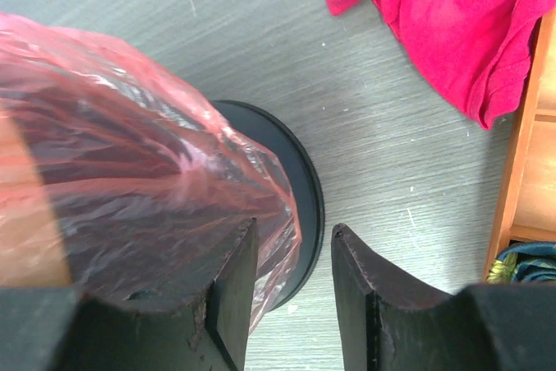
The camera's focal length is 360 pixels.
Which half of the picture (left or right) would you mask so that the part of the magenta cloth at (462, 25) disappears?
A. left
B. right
B
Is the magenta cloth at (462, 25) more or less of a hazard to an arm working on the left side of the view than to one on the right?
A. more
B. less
B
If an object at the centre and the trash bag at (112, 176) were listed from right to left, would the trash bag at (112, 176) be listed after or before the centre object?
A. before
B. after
B
